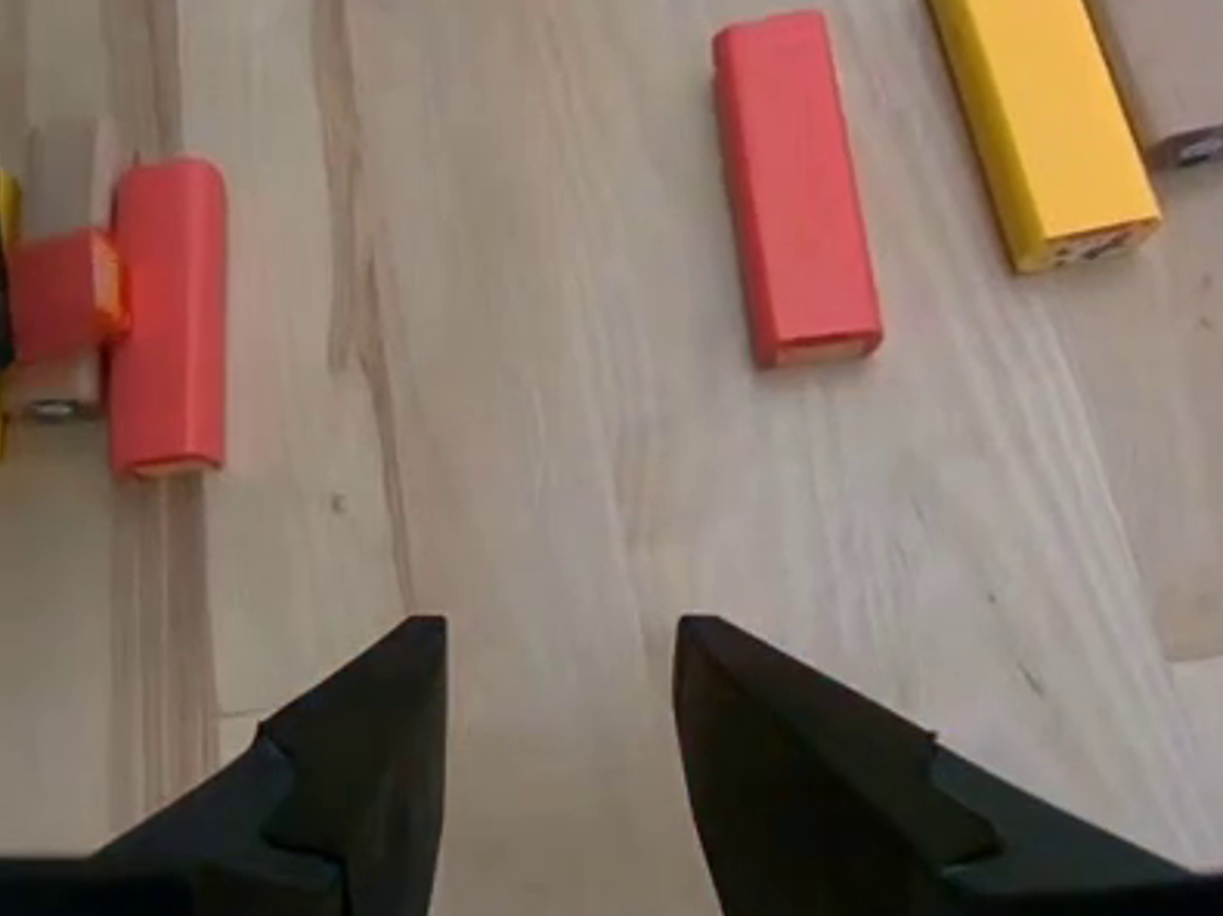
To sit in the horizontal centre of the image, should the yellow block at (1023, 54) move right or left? left
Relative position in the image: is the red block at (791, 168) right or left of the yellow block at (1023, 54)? left
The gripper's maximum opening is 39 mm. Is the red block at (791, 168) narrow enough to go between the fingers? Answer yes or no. Yes
